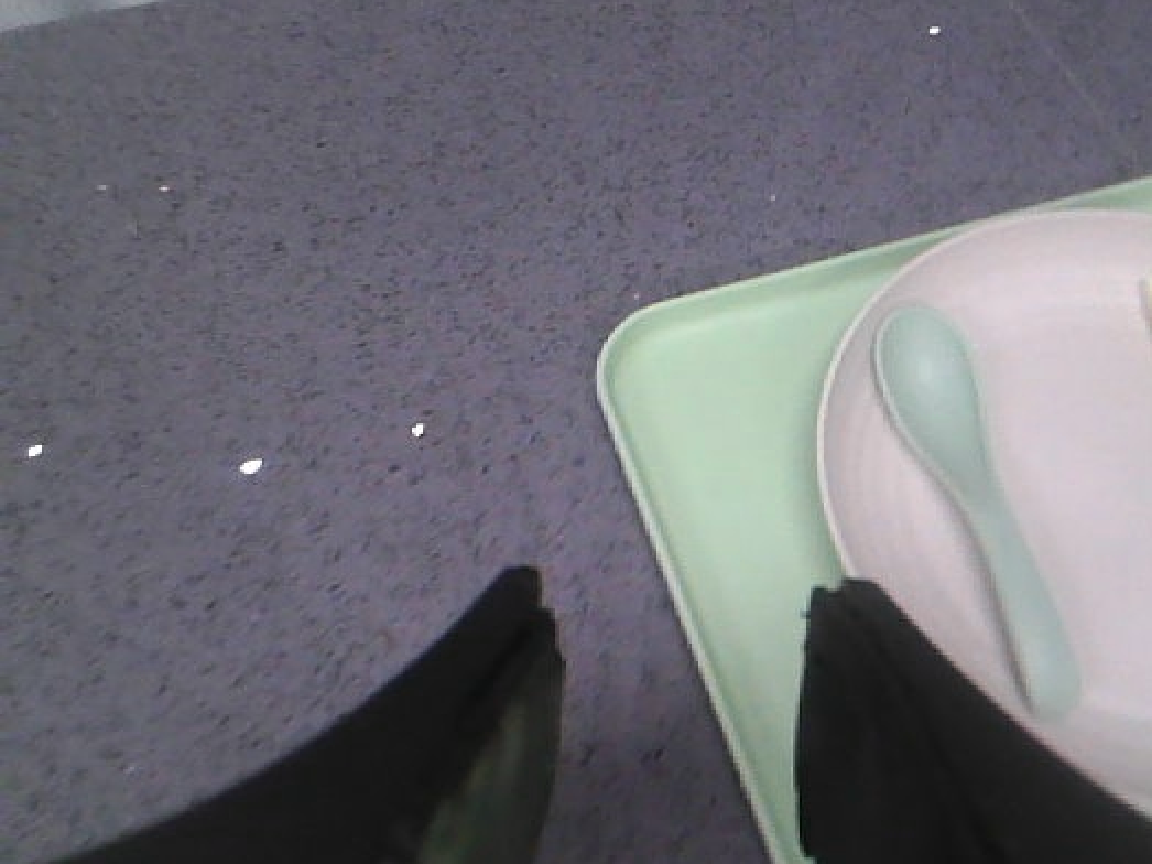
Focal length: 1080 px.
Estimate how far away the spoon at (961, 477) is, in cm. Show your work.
Physical size ≈ 14.3 cm
Opposite edges: (902, 310), (1046, 717)
Apparent size = √((1046 − 902)² + (717 − 310)²) = 432 px
Distance from the camera = focal length × physical size ÷ apparent size = 1080 × 14.3 ÷ 432 = 35.8 cm
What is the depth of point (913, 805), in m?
0.085
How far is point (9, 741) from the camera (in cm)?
32.4
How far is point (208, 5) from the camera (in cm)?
49.7
